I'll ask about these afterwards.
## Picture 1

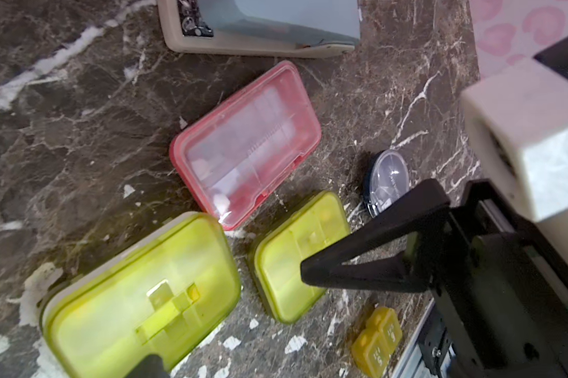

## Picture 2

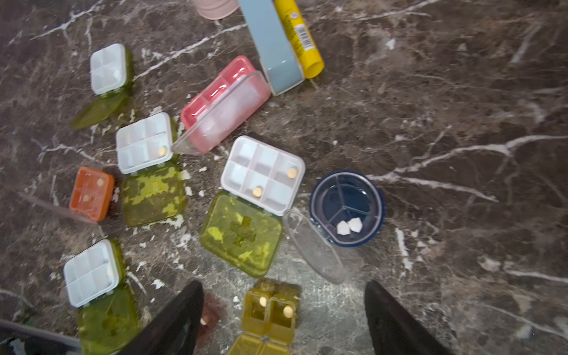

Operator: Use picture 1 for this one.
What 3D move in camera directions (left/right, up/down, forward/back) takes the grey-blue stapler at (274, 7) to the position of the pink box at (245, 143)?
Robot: left by 2.2 cm, down by 6.7 cm and forward by 3.9 cm
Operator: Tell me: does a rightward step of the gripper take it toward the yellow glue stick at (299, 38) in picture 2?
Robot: yes
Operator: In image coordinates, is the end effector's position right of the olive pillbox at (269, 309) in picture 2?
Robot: yes
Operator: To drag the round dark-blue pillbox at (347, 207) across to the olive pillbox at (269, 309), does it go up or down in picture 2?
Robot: down
